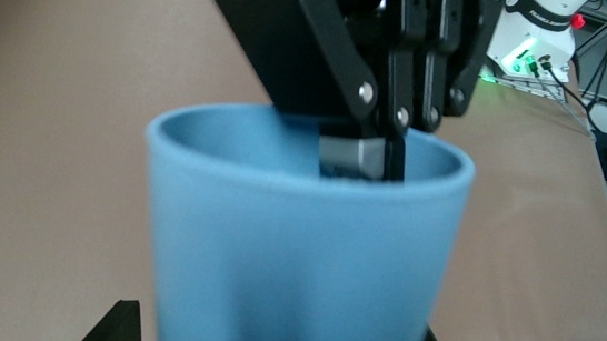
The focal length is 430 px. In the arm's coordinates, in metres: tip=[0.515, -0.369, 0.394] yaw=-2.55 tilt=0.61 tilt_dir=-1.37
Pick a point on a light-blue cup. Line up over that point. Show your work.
Light-blue cup: at (298, 279)
Going straight down, the gripper lands at: (268, 310)
Gap right in the image: about -0.006 m, after correcting for the viewing angle (in raw pixels, the point is right of the landing spot)
Gap up in the image: about -0.001 m
Image right, in the arm's axes = (cos(yaw), sin(yaw)) = (cos(-2.55), sin(-2.55)) = (-0.830, -0.558)
Image up, in the arm's axes = (-sin(yaw), cos(yaw)) = (0.558, -0.830)
Move = gap right * image right + gap up * image up = -0.006 * (-0.830, -0.558) + (-0.001) * (0.558, -0.830) = (0.004, 0.004) m
New position = tip + move = (0.515, -0.369) + (0.004, 0.004) = (0.519, -0.365) m
Distance to move = sqrt(0.004^2 + 0.004^2) = 0.006 m
Lined up before moving (within 0.02 m)? 0.006 < 0.02, so yes
